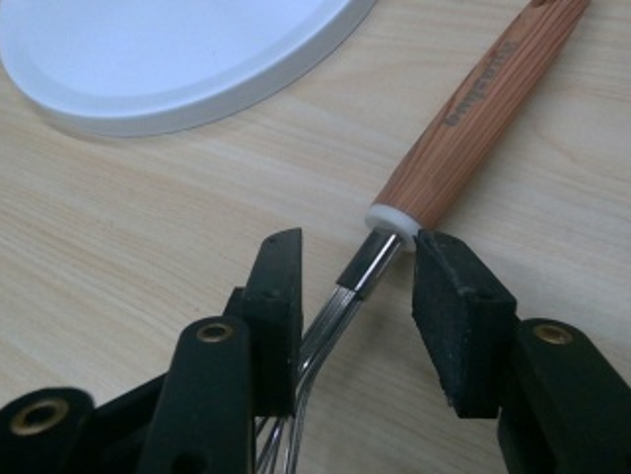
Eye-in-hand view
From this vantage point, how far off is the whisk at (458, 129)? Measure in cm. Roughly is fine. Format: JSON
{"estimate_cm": 13}

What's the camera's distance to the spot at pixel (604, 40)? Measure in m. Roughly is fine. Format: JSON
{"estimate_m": 0.15}

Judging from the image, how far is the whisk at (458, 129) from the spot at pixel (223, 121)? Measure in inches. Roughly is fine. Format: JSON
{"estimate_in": 4}

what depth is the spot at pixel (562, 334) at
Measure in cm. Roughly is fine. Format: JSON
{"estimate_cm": 7}

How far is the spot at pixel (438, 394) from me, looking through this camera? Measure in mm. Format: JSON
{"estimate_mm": 119}

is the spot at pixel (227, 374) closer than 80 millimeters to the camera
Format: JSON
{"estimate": true}

